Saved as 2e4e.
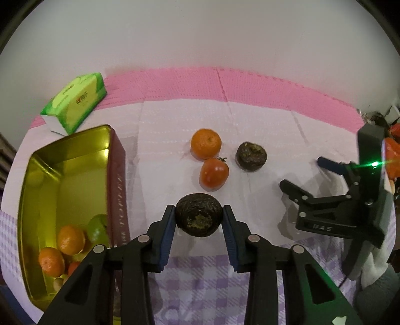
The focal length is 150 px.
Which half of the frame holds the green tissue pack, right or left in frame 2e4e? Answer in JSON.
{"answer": "left"}
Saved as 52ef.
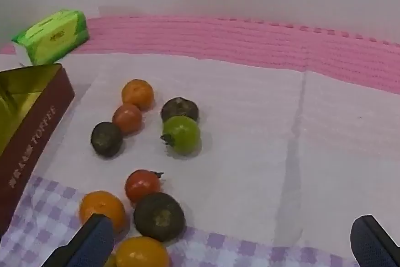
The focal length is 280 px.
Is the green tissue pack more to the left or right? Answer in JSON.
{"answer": "left"}
